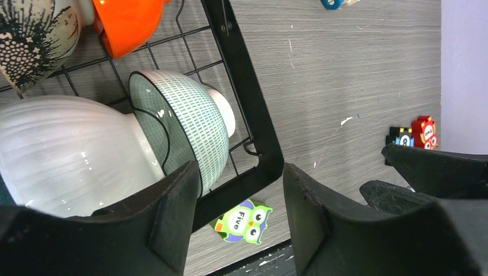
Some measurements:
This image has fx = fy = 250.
<question>Assuming the fingertips can cover 7 cm in a straight line, is the dish rack at (250, 181) too far for them to reach?</question>
<answer>Yes.</answer>
<question>What camera-frame translation would place the dish rack at (250, 181) exactly where the green toy at (241, 225) is (left/right, up/down, forward/back)? (Unit: centimetres)</question>
<answer>0.9 cm left, then 5.8 cm down, then 3.1 cm forward.</answer>
